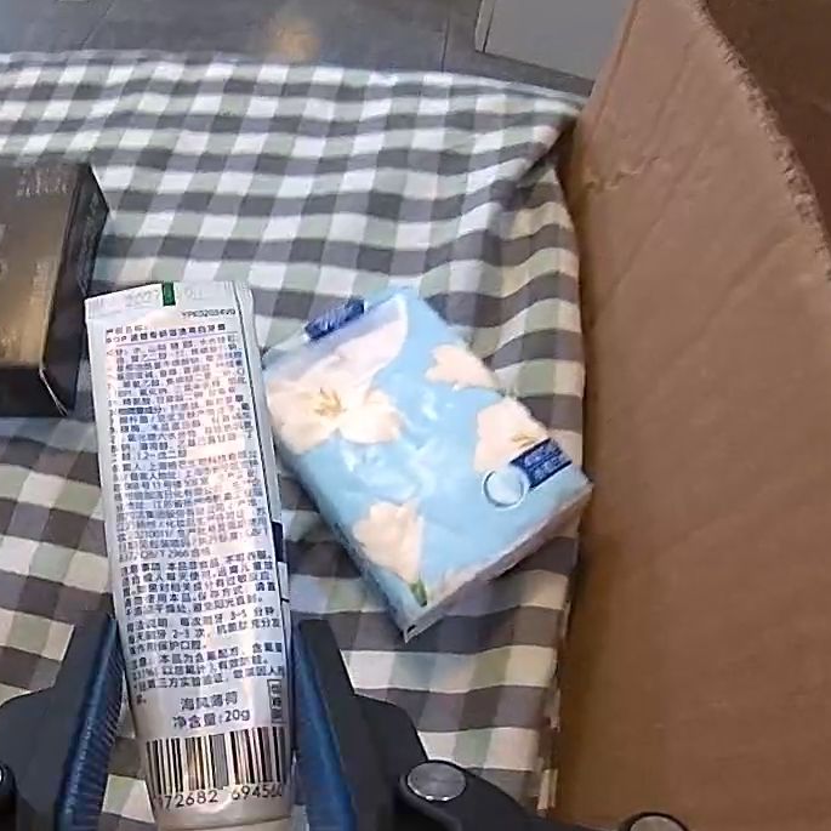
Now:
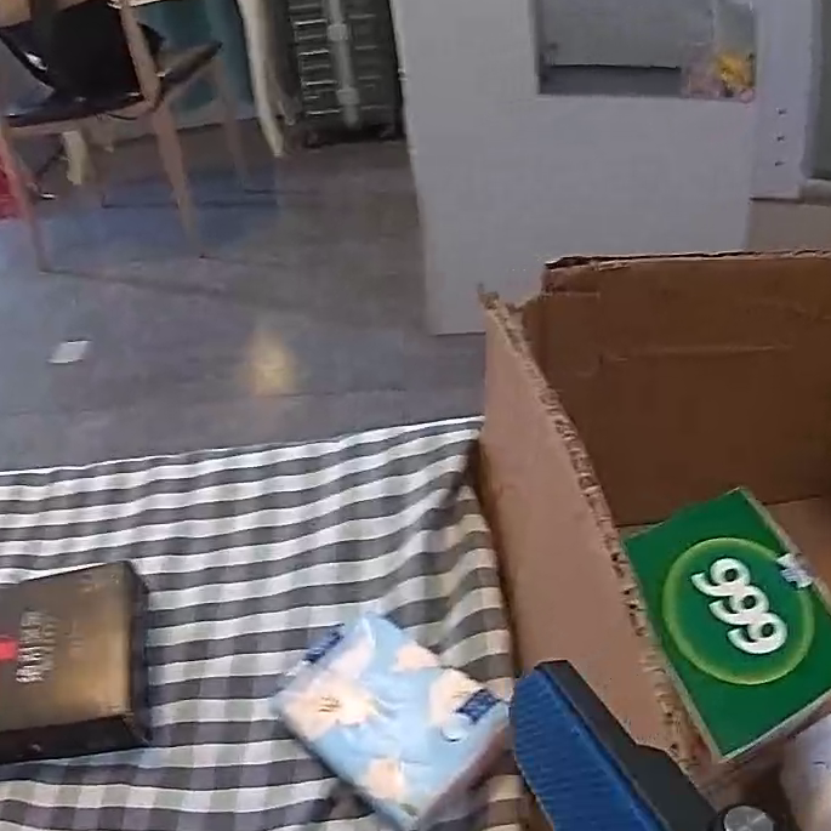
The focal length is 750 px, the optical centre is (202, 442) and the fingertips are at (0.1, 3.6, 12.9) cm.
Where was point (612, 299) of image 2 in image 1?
[787, 13]
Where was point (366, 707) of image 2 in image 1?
[382, 422]
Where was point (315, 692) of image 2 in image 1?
[311, 382]
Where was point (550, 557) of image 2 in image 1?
[676, 276]
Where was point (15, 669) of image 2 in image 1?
out of view
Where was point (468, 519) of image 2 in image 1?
[549, 208]
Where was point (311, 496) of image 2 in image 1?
[344, 129]
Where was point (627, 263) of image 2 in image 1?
out of view
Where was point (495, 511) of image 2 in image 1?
[585, 209]
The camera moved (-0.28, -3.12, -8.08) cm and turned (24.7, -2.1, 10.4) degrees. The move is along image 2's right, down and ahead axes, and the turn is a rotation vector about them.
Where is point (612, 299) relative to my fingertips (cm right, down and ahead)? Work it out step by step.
In image 1: (787, 13)
Lens distortion: too large to triangulate
Depth by eye: about 27.0 cm
Right of the camera: about 16.8 cm
Down from the camera: about -5.9 cm
Offset = (right, down, depth) - fingertips = (16.8, -5.9, 27.0) - (0.1, 3.6, 12.9) = (16.7, -9.5, 14.1) cm
Between the fingers? no
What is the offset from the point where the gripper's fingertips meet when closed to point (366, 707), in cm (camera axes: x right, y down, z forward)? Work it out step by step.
In image 1: (382, 422)
Lens distortion: too large to triangulate
Depth by eye: about 23.7 cm
Right of the camera: about 5.5 cm
Down from the camera: about 8.9 cm
Offset = (right, down, depth) - fingertips = (5.5, 8.9, 23.7) - (0.1, 3.6, 12.9) = (5.4, 5.3, 10.8) cm
Between the fingers? no
